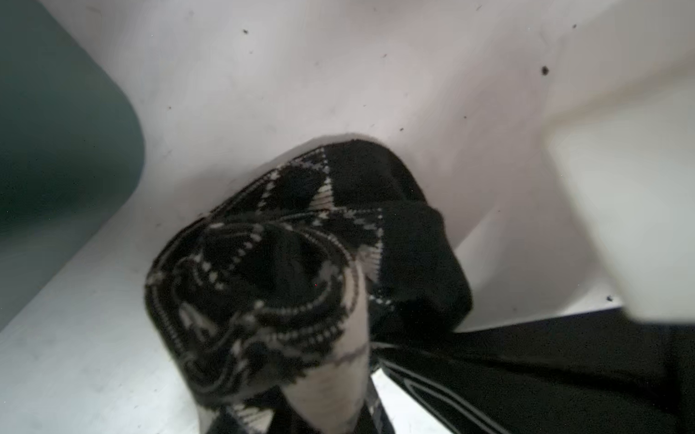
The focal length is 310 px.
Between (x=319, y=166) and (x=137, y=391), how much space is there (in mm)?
115

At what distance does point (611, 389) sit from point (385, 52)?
104 millimetres

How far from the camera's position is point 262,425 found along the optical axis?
0.304ft

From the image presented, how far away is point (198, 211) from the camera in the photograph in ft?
0.350

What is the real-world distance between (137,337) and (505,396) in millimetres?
126

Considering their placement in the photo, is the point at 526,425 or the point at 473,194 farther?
the point at 473,194

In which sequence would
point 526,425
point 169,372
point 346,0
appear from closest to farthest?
point 526,425 < point 346,0 < point 169,372

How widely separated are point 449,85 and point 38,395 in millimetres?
194

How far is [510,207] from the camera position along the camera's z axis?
0.126 metres

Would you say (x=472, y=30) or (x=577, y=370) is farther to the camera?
(x=472, y=30)

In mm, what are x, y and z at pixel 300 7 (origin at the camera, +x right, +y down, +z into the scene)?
(-15, -63, 97)

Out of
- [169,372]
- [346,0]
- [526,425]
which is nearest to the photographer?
[526,425]

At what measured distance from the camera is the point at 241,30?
3.75 inches

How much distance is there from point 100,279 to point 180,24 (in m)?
0.089

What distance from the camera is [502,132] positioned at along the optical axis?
117mm

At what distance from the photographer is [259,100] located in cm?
10.1

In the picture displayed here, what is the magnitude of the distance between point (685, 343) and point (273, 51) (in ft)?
0.411

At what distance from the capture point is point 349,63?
0.338 feet

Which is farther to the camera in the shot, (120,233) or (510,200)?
(510,200)

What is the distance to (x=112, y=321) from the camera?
4.40 inches

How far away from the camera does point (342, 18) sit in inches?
3.92

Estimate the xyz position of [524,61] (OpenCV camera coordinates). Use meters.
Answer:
(0.060, -0.051, 0.113)

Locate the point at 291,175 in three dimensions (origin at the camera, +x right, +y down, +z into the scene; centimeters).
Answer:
(-1.9, -1.3, 10.1)
